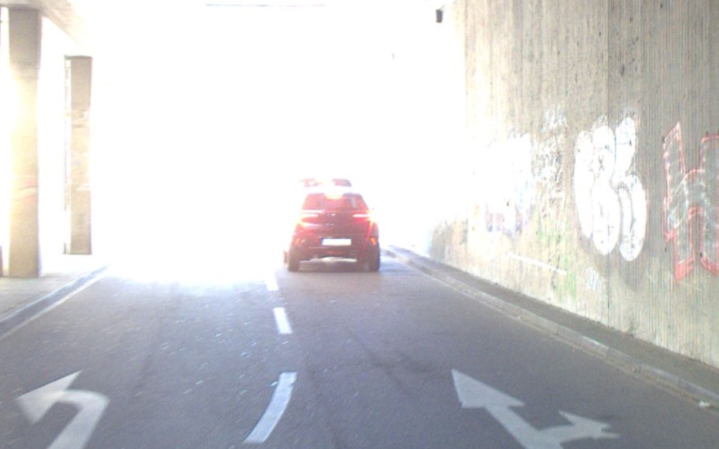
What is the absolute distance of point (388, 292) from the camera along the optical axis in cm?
2048

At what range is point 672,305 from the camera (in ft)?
38.4

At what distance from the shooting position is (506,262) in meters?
19.3

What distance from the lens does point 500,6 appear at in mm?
19643

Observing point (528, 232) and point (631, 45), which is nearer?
point (631, 45)

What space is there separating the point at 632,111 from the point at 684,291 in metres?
2.34

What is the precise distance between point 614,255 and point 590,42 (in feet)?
8.17

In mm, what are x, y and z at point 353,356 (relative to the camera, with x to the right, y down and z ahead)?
(-49, 1236, 12581)

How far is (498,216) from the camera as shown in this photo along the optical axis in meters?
20.0

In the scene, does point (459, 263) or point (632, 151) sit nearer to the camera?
point (632, 151)

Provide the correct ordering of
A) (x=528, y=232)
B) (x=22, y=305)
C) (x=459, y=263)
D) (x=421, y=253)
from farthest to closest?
(x=421, y=253) > (x=459, y=263) > (x=528, y=232) > (x=22, y=305)

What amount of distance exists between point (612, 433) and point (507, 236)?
10.8 metres

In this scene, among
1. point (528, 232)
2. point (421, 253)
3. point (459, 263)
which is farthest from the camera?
point (421, 253)

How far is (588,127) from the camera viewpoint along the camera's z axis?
1456cm

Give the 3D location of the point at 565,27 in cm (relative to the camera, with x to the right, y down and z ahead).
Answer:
(255, -234, 1555)

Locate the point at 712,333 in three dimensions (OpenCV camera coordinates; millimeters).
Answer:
(3001, 891, 10618)

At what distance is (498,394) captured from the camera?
10.2m

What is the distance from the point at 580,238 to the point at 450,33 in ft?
33.6

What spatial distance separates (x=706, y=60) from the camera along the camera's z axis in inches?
422

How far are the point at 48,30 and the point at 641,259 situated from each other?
516 inches

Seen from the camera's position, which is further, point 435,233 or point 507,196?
point 435,233

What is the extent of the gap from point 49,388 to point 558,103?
25.8 ft

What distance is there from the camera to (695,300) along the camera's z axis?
434 inches
